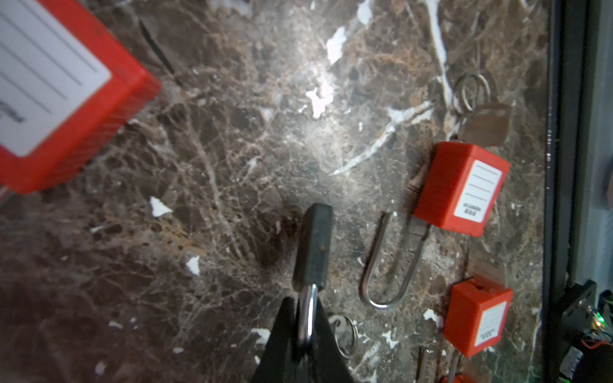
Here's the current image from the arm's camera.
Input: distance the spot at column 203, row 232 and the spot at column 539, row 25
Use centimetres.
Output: 23.7
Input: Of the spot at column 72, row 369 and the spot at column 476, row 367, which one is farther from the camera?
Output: spot at column 476, row 367
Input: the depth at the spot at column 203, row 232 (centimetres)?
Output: 9.4
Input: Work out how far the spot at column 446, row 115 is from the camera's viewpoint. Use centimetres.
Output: 12.9
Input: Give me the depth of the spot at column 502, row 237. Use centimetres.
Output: 17.8
